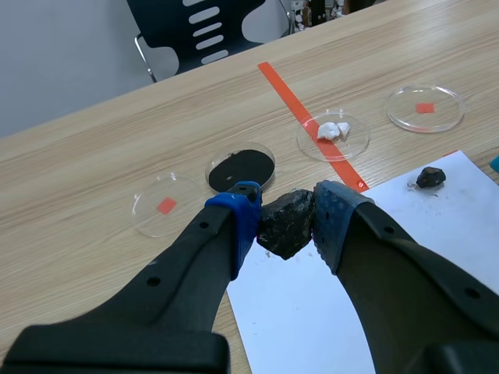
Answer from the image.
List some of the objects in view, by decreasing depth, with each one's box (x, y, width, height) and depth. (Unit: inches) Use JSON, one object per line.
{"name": "black chair", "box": [127, 0, 138, 83], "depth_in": 42.2}
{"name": "clear petri dish", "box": [386, 84, 79, 48], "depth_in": 15.8}
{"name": "black powder", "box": [208, 150, 66, 42], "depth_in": 15.3}
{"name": "white chunk", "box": [317, 122, 23, 18], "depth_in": 15.2}
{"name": "white chunk", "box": [336, 122, 14, 17], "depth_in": 15.2}
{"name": "clear petri dish", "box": [296, 110, 74, 52], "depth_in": 15.0}
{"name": "clear petri dish", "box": [132, 172, 71, 65], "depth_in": 14.9}
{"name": "red tape strip", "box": [258, 62, 111, 130], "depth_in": 14.2}
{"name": "white paper sheet", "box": [228, 152, 271, 222], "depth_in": 10.6}

